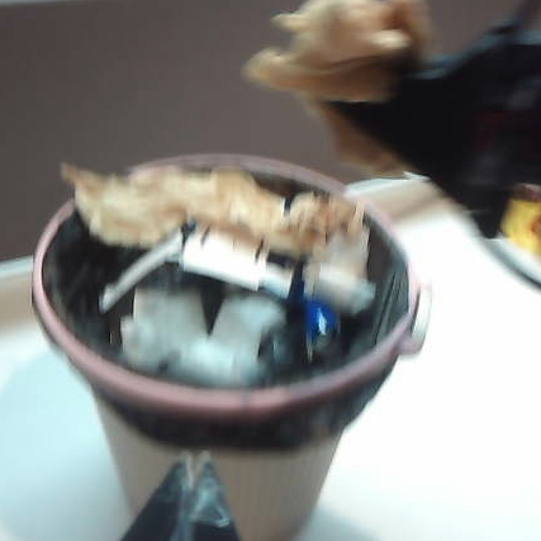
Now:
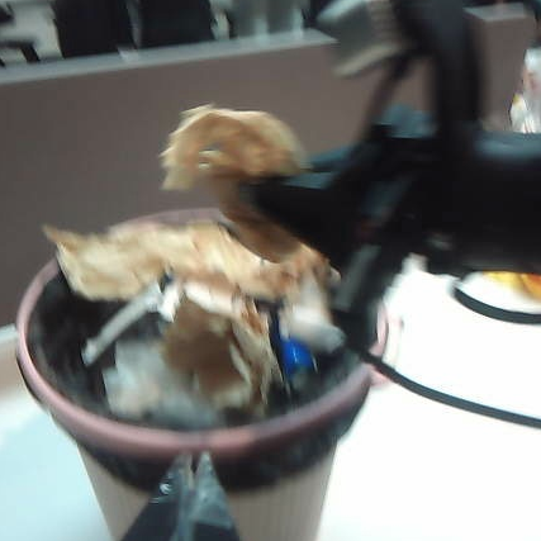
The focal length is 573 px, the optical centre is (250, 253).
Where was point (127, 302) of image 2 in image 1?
[146, 249]
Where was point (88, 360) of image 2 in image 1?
[104, 307]
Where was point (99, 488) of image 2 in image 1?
[112, 438]
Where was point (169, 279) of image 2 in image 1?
[190, 228]
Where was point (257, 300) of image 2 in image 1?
[282, 256]
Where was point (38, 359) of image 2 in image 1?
[54, 301]
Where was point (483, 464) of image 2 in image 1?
[490, 430]
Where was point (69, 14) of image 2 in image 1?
out of view
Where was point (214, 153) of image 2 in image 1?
moved
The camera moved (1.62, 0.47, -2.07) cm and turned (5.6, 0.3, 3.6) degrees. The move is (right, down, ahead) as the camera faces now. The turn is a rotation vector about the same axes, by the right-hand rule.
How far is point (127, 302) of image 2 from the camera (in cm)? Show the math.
In image 1: (146, 249)
Lens distortion: small
Corrected for the turn = (146, 249) rotated by (-5.6, -0.3, -3.6) degrees = (144, 312)
Shift in x = 144 − 127 = 17 px
Pixels from centre = 144 − 250 = -106 px
Depth = (focal length × move right − pixels from centre × move ahead) / shift = (573 × 1.62 − (-106) × (-2.07)) / 17 = (928.26 − 219.42) / 17 = 708.84 / 17 = 41.7 cm
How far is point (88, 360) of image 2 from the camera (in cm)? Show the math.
In image 1: (104, 307)
Lens distortion: small
Corrected for the turn = (104, 307) rotated by (-5.6, -0.3, -3.6) degrees = (104, 374)
Shift in x = 104 − 88 = 16 px
Pixels from centre = 104 − 250 = -146 px
Depth = (focal length × move right − pixels from centre × move ahead) / shift = (573 × 1.62 − (-146) × (-2.07)) / 16 = (928.26 − 302.22) / 16 = 626.04 / 16 = 39.1 cm
